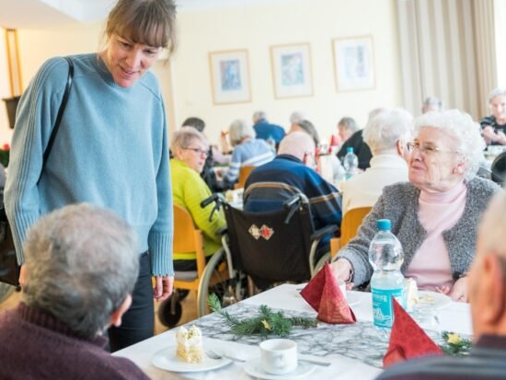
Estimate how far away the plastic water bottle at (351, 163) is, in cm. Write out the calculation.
Endpoints: (347, 147), (353, 176)
Actual size ≈ 23.2 cm
Apparent size = √((353 - 347)² + (176 - 147)²) = 30 px
Focal length ≈ 780 px
Depth = focal length · actual size / apparent size = 780 · 23.2 / 30 = 603.2 cm
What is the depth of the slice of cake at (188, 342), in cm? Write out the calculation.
Endpoints: (190, 325), (190, 363)
Actual size ≈ 8.3 cm
Apparent size = 363 - 325 = 38 px
Depth = focal length · actual size / apparent size = 780 · 8.3 / 38 = 170.4 cm
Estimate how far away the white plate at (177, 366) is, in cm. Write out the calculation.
Endpoints: (153, 355), (228, 365)
Actual size ≈ 16.2 cm
Apparent size = √((228 - 153)² + (365 - 355)²) = 76 px
Depth = focal length · actual size / apparent size = 780 · 16.2 / 76 = 166.3 cm
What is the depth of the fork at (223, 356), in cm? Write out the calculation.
Endpoints: (205, 352), (244, 361)
Actual size ≈ 8.9 cm
Apparent size = √((244 - 205)² + (361 - 352)²) = 40 px
Depth = focal length · actual size / apparent size = 780 · 8.9 / 40 = 173.6 cm
